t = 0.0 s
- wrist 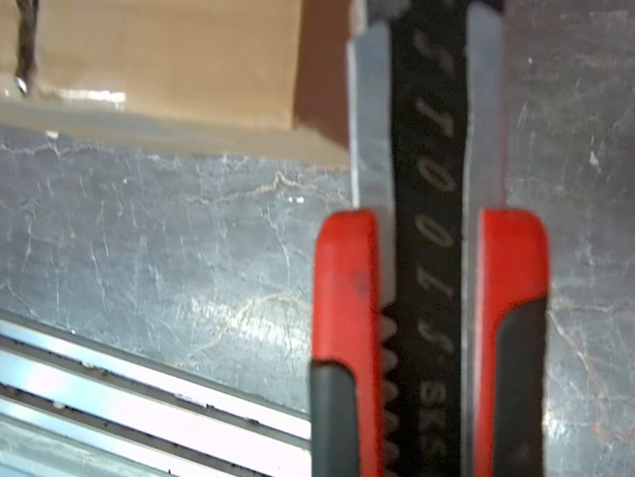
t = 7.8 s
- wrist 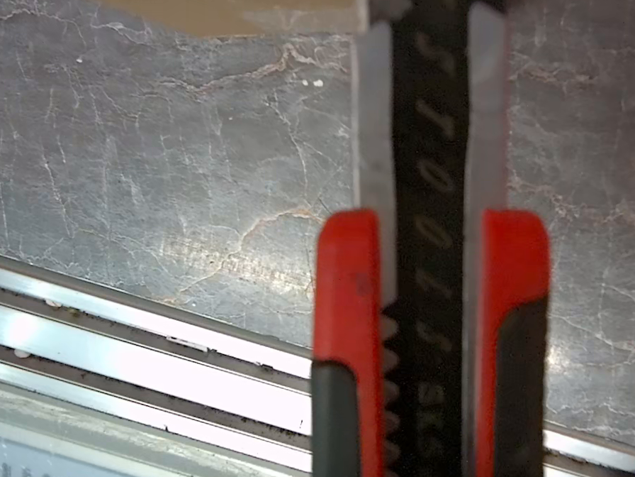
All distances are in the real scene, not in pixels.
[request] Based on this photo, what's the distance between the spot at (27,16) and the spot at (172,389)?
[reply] Roughly 17.6 centimeters.
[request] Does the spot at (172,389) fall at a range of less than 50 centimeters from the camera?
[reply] Yep.
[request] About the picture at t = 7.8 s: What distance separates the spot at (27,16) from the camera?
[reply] Roughly 25.4 centimeters.
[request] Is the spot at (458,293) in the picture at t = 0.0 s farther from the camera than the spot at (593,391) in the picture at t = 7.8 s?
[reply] Nope.
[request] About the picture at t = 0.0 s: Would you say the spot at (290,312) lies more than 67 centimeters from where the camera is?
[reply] Nope.
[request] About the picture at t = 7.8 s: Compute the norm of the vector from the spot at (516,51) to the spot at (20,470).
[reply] Roughly 32.8 centimeters.
